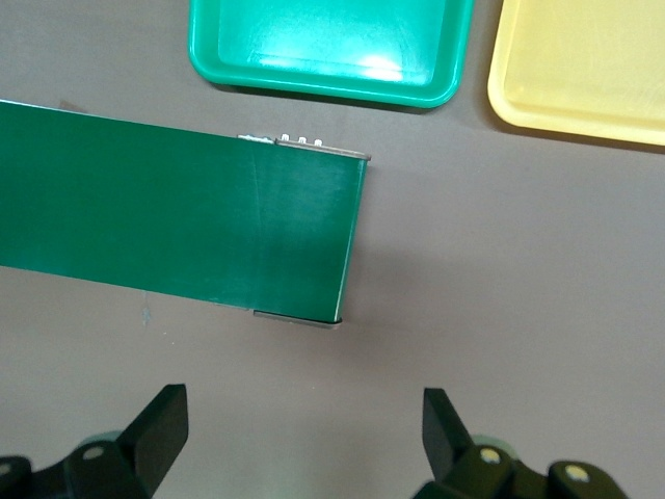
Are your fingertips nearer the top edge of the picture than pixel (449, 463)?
Yes.
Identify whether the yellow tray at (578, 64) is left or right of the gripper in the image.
Right.
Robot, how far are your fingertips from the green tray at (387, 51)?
0.338 meters.
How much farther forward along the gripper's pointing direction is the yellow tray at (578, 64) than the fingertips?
0.235 meters.
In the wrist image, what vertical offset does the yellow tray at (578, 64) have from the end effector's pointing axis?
0.209 meters up.
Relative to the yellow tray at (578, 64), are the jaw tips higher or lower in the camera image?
Lower.
